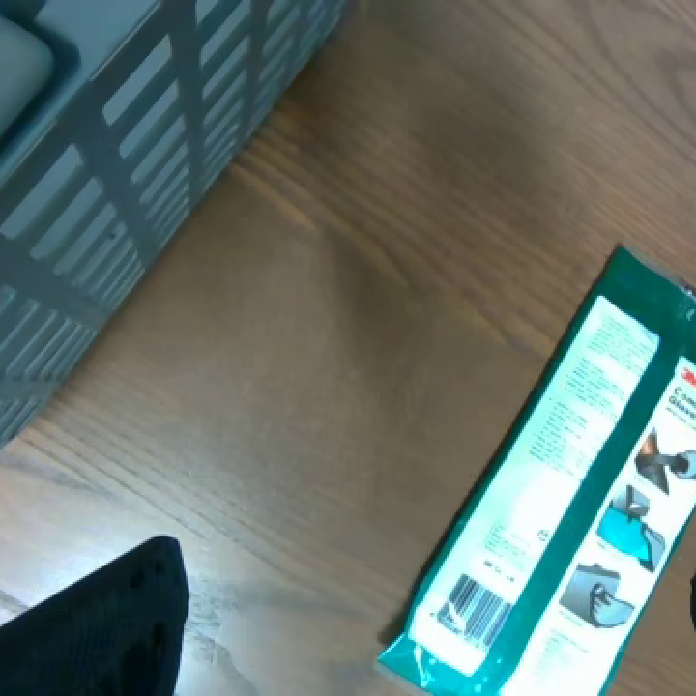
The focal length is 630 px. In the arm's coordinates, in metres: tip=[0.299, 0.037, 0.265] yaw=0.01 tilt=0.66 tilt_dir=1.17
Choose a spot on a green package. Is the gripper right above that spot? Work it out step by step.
Green package: at (565, 534)
Spot straight below the gripper: (294, 473)
Gap right in the image ≈ 0.160 m
Gap up in the image ≈ -0.037 m
Image right, in the arm's axes = (cos(yaw), sin(yaw)) = (cos(0.01), sin(0.01)) = (1.000, 0.010)
Image up, in the arm's axes = (-sin(yaw), cos(yaw)) = (-0.010, 1.000)
Move = gap right × image right + gap up × image up = 0.160 × (1.000, 0.010) + (-0.037) × (-0.010, 1.000) = (0.160, -0.035) m
New position = tip + move = (0.299, 0.037) + (0.160, -0.035) = (0.459, 0.002) m
Length of the move = √(0.160² + (-0.035)²) = 0.164 m
Lined up (within 0.02 m)? 0.164 ≥ 0.02, so no
